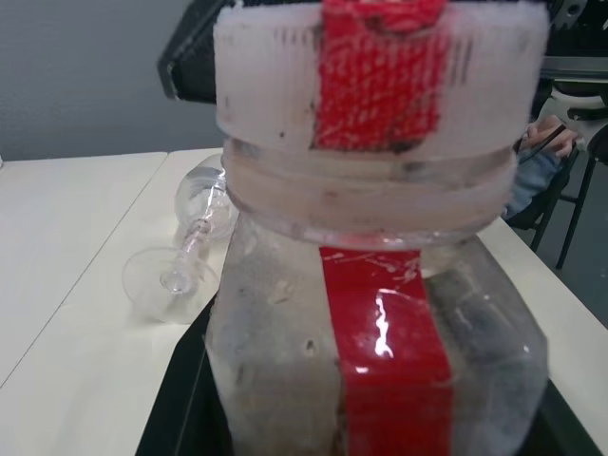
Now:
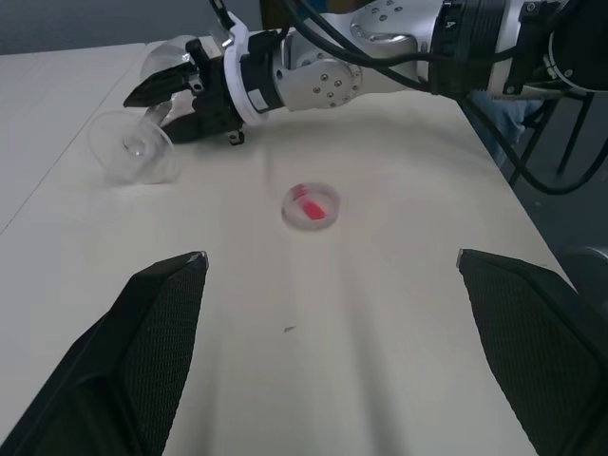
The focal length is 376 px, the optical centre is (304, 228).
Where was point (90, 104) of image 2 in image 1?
[109, 219]
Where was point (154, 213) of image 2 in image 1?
hidden
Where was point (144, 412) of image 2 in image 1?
on the gripper
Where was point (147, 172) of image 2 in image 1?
[177, 308]
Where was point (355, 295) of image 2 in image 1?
out of view
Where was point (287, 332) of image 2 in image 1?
out of view
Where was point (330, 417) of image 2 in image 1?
out of view
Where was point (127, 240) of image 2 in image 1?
hidden
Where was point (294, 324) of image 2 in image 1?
out of view
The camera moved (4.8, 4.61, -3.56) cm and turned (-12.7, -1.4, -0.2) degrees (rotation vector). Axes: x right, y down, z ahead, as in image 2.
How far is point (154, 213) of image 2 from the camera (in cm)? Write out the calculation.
Match in image 1: hidden, so can't triangulate
Depth ~ 29.1 cm
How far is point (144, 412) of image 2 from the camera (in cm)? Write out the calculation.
Match in image 1: it moves with the camera, so can't triangulate
Depth ~ 6.4 cm
